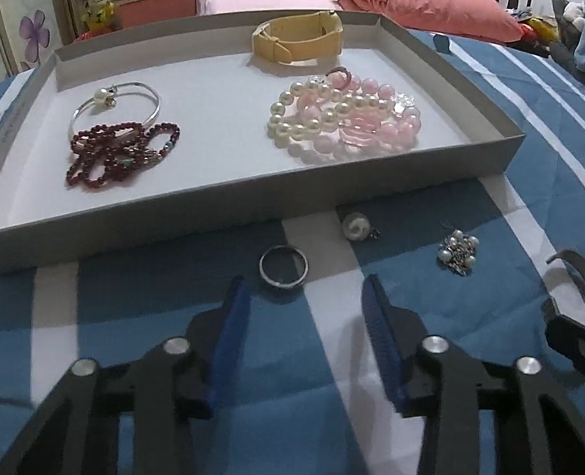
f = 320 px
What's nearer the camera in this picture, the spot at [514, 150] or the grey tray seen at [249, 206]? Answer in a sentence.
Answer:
The nearer one is the grey tray seen at [249, 206].
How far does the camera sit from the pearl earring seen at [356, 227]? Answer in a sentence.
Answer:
The depth is 5.9 in.
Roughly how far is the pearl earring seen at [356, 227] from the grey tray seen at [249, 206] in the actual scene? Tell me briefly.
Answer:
Looks like 2.0 in.
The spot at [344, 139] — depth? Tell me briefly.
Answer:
Close to 6.9 in.
